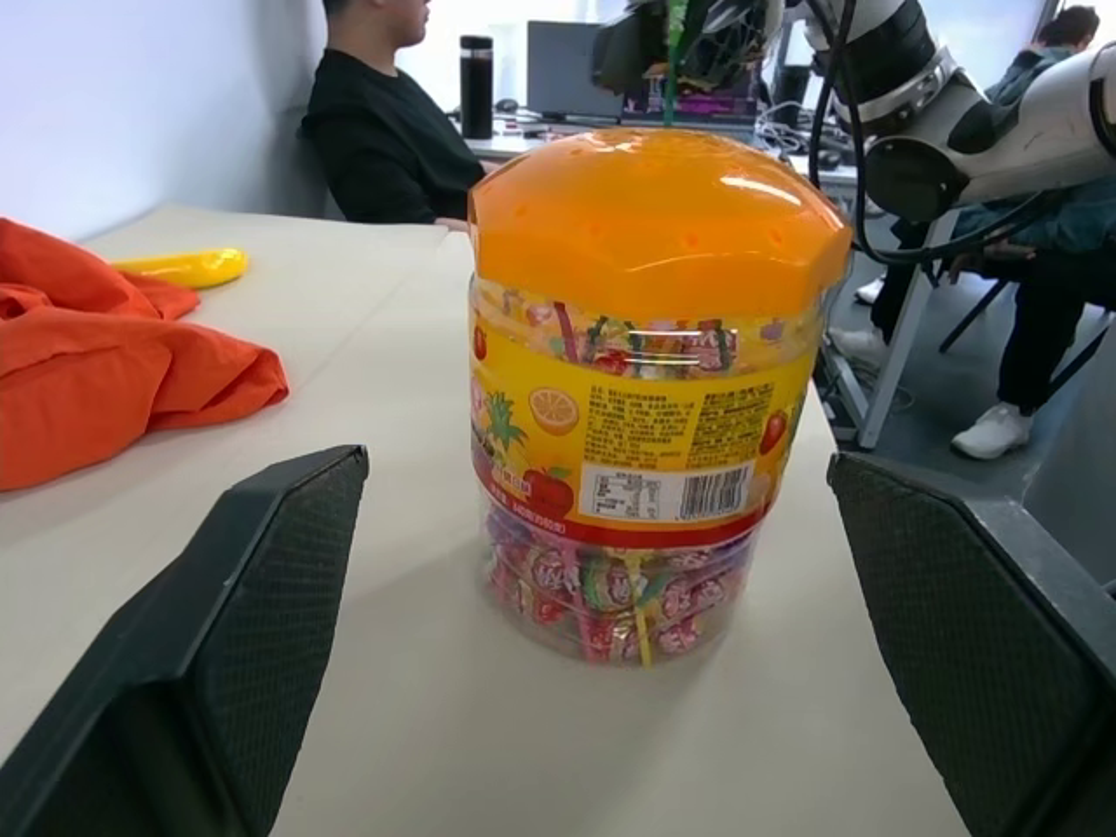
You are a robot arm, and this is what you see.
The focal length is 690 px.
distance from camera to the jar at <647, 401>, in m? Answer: Its depth is about 0.208 m.
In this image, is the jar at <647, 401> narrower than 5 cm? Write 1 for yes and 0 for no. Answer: 0
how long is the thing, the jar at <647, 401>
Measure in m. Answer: About 0.198 m.
